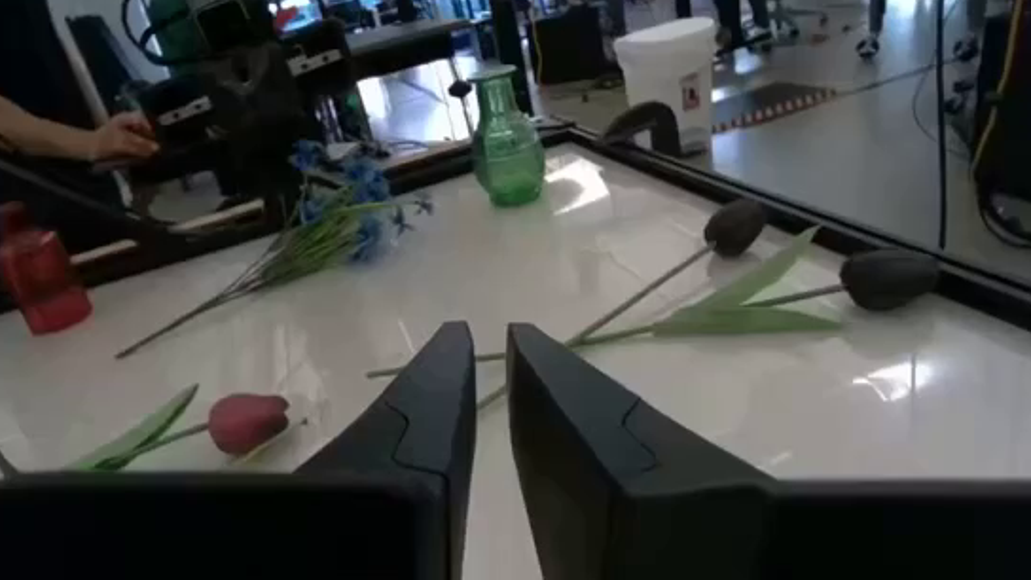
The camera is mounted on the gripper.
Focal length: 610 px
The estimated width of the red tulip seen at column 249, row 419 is 1.7 inches.
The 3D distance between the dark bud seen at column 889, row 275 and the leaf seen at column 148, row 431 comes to 18.3 inches.
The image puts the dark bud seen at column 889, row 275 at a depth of 13.5 inches.
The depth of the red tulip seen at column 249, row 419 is 13.9 inches.
